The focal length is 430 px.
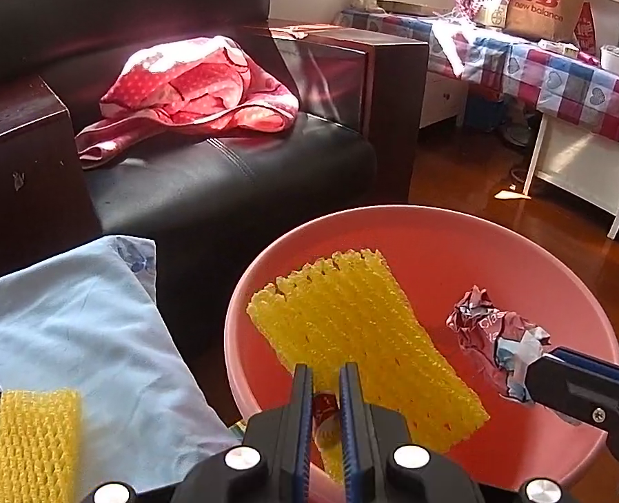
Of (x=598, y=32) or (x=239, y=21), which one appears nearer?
(x=239, y=21)

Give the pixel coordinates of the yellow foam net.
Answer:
[366,341]

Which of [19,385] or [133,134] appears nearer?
[19,385]

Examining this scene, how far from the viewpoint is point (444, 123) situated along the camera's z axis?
1878 millimetres

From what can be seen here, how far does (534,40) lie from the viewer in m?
1.350

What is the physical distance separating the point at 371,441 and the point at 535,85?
1.413m

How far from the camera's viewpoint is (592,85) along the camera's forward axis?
1011 mm

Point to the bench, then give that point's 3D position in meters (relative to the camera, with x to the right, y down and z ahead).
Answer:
[90,300], at (-0.156, 0.033, 0.273)

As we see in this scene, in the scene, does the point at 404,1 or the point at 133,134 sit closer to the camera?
the point at 133,134

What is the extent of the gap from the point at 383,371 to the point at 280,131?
765 mm

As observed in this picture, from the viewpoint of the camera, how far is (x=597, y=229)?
1.246m

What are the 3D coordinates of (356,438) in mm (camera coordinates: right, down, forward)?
(10, 39, 83)

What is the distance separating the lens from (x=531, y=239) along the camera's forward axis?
1.184 meters

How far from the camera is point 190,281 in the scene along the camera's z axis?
688mm

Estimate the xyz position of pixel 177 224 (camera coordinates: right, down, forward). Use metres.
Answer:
(-0.205, -0.042, 0.639)

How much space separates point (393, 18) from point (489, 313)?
5.124 ft

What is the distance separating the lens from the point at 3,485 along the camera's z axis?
0.494 feet

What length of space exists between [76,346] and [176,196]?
44.1cm

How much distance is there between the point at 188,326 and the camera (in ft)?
2.410
